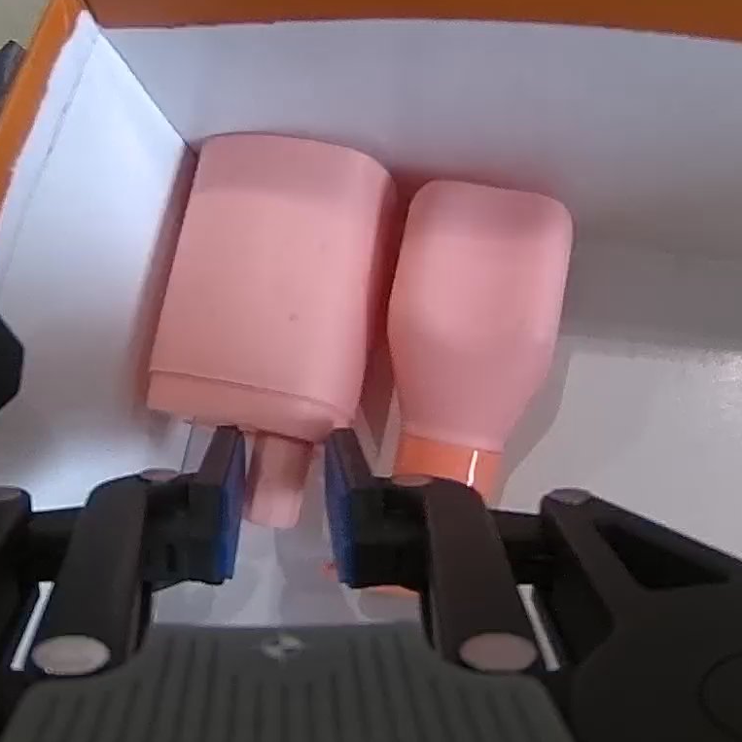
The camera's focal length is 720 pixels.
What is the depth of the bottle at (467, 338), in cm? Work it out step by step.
Physical size ≈ 4.2 cm
Edge pixels: (388, 325), (553, 352)
Size in the image = √((553 - 388)² + (352 - 325)²) = 167 px
Depth = focal length × physical size / size in the image = 720 × 4.2 / 167 = 18.1 cm
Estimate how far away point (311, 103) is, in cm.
16.9
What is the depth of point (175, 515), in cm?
9.7
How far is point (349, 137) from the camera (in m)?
0.179
